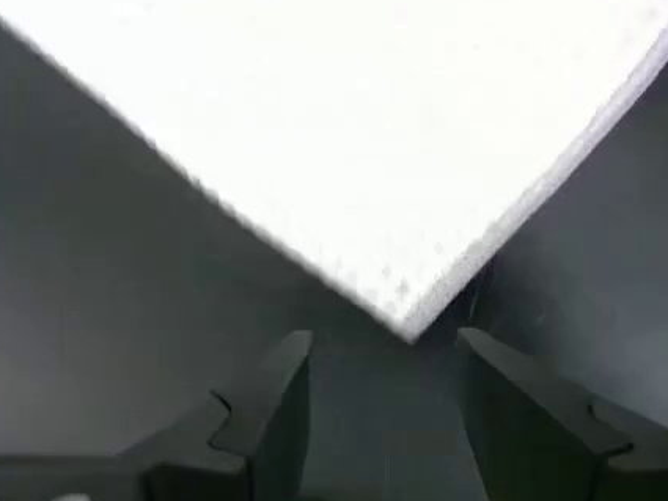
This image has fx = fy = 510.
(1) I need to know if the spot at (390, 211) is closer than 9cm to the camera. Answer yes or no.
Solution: no
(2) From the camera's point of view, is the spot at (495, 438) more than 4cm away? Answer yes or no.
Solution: yes
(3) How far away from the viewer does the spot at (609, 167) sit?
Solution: 15.1cm
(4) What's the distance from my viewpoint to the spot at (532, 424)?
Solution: 7.1cm
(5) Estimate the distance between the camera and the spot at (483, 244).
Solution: 15.8cm
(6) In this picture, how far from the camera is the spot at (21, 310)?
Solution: 18.6cm
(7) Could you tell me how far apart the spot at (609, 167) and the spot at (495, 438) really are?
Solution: 10.4cm
